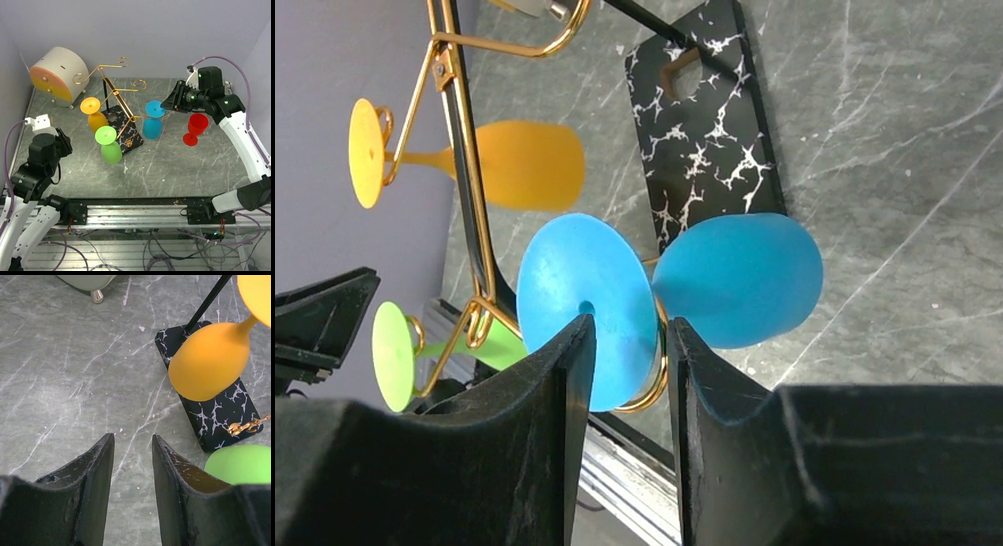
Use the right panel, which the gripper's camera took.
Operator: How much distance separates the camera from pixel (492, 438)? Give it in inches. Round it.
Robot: 2 in
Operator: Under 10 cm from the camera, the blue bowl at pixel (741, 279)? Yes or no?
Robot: no
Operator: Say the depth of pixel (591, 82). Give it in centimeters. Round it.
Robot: 56 cm
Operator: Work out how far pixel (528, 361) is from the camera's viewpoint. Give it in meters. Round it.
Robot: 0.10 m
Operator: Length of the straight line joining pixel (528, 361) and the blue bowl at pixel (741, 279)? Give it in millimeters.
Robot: 133 mm
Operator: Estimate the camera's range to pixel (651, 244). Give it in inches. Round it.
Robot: 20 in
